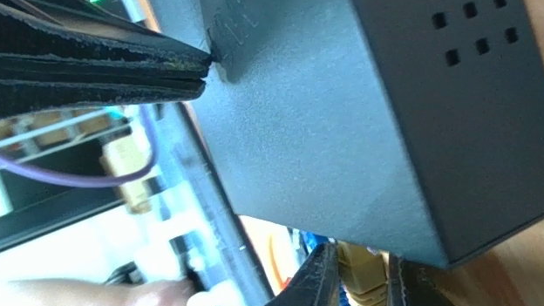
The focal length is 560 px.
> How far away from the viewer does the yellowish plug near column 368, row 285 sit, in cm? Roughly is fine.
13 cm
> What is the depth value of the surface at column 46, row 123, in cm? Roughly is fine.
569 cm
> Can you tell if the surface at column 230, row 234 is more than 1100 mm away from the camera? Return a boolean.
false
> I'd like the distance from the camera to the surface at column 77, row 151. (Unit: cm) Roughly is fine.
523 cm
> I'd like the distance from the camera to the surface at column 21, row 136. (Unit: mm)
5481 mm
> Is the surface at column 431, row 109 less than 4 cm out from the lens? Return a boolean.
false
